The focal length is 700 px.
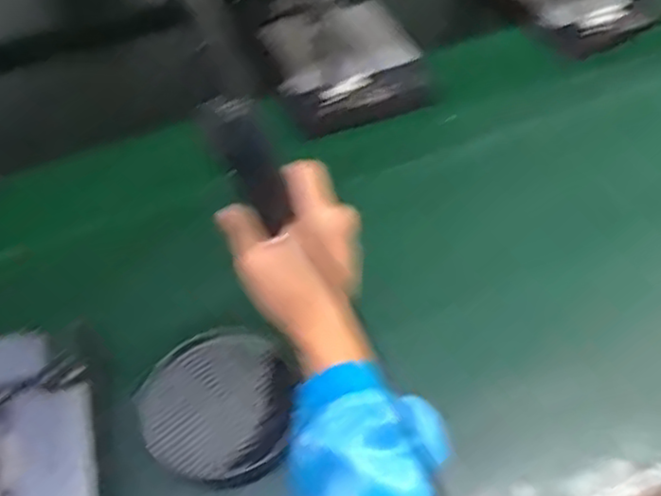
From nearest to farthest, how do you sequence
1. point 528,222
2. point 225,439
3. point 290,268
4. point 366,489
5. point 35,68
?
point 366,489, point 290,268, point 225,439, point 528,222, point 35,68

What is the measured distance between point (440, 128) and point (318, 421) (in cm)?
36.6

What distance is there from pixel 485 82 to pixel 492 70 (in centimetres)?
1.8

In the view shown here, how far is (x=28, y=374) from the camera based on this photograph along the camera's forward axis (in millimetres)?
519

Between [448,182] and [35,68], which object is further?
[35,68]

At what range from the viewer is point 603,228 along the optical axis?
2.070 ft

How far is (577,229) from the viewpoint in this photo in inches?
24.96

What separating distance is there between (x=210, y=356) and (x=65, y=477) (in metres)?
0.131

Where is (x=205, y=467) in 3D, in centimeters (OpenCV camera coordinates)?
(-8.8, 15.4, 49.0)

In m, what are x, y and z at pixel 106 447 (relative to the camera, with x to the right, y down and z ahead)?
(-0.160, 0.142, 0.498)

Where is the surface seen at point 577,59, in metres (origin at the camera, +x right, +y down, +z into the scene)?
(0.260, -0.199, 0.742)

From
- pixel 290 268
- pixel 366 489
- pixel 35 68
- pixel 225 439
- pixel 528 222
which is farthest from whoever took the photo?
pixel 35 68

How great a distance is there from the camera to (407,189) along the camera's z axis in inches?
26.22

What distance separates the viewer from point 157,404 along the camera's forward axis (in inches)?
20.28

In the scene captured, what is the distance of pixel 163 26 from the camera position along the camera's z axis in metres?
0.882

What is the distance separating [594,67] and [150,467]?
58.2 centimetres

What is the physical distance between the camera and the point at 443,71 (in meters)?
0.718

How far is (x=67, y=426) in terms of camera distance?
497 mm

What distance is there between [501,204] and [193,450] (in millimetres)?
354

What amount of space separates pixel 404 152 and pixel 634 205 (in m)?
0.214

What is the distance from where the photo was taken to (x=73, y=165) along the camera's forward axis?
2.238ft

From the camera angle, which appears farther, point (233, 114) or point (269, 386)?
point (233, 114)

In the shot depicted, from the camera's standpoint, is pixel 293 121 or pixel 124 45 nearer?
pixel 293 121
